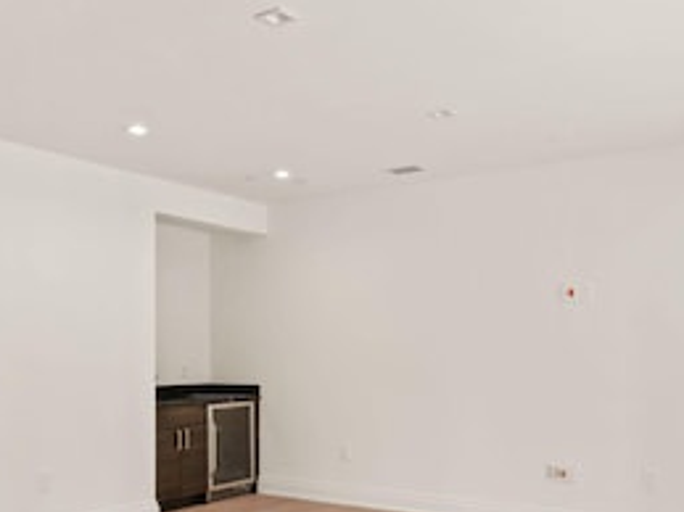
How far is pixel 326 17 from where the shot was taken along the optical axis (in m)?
3.30

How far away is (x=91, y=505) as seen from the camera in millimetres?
5253

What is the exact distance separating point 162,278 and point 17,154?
2.11 m

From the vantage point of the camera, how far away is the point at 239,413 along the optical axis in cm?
682

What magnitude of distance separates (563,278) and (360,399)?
2005 millimetres

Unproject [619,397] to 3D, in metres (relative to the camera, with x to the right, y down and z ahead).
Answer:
(1.93, 1.00, 5.22)

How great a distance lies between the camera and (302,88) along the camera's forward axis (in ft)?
13.6

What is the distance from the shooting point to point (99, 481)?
534 cm

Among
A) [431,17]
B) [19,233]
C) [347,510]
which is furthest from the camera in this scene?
[347,510]

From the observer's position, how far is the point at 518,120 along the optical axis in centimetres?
474

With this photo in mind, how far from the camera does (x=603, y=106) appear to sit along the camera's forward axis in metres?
4.49

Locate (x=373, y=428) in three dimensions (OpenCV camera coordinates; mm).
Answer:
(268, 1494, 6324)

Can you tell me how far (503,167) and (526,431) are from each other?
6.55 ft

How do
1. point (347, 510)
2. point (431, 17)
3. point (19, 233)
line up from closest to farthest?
1. point (431, 17)
2. point (19, 233)
3. point (347, 510)

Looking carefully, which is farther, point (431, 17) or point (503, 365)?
point (503, 365)

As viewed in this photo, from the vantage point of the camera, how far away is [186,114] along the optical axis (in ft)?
14.9

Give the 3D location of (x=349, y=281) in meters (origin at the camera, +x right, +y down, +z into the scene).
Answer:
(0.07, 0.25, 6.65)

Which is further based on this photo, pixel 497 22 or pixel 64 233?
pixel 64 233

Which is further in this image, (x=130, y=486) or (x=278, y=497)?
(x=278, y=497)

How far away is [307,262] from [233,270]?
864 mm

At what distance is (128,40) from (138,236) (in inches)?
101

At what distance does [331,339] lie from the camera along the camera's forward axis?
6.69m

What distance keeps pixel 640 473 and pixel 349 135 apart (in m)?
3.00
